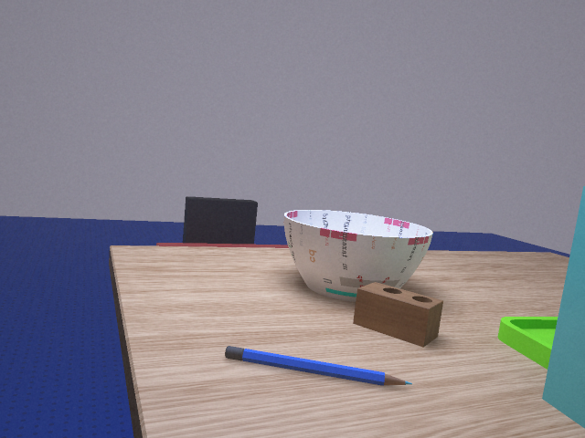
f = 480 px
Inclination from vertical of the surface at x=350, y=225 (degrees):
13°
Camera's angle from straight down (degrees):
82°
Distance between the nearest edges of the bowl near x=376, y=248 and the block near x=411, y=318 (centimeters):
1.7 cm
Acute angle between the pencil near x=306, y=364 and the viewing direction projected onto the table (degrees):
81°
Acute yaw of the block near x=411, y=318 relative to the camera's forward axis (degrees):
55°
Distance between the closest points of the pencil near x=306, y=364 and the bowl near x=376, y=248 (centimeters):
16.2 cm
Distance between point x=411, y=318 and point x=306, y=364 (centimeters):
12.8 cm
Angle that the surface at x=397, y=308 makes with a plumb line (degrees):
0°
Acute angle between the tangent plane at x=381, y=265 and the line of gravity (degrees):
20°
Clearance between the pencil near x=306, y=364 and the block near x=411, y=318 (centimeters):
8.8 cm
